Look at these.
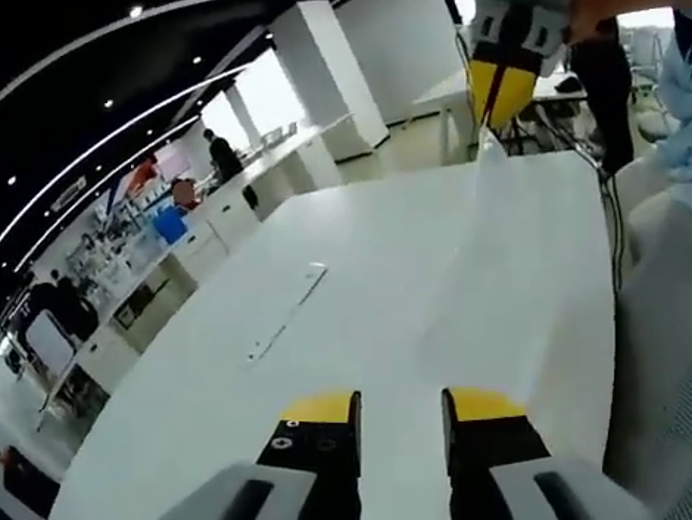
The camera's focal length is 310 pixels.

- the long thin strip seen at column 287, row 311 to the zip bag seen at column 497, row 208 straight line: 490 mm
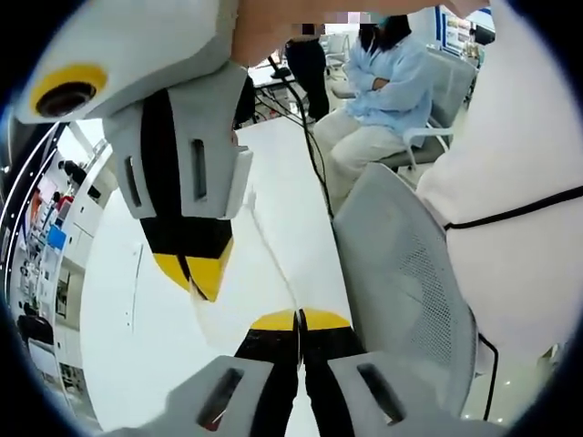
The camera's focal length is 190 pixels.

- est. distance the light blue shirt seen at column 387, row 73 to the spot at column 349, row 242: 726 mm
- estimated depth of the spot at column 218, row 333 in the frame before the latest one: 727 mm
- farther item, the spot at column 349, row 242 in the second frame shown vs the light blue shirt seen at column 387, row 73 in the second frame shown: the light blue shirt seen at column 387, row 73 in the second frame shown
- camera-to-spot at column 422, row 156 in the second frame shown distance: 752 mm
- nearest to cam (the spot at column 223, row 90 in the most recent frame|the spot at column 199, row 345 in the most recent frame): the spot at column 223, row 90 in the most recent frame
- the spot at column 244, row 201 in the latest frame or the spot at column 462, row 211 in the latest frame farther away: the spot at column 244, row 201 in the latest frame
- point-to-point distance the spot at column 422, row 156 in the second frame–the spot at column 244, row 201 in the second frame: 829 mm
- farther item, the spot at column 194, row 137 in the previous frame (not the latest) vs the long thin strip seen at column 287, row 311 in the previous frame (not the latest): the spot at column 194, row 137 in the previous frame (not the latest)
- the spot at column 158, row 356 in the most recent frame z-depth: 280 mm
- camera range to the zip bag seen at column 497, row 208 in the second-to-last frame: 580 mm
